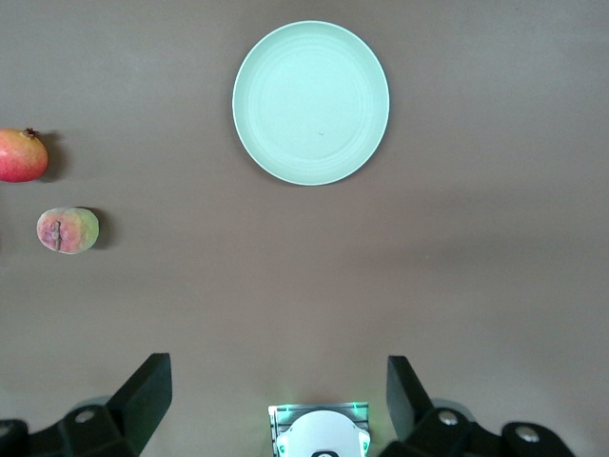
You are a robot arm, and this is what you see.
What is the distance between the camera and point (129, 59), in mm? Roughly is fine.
531
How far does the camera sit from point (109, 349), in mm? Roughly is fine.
678
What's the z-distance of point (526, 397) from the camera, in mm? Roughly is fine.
717
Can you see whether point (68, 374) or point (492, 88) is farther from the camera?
point (68, 374)
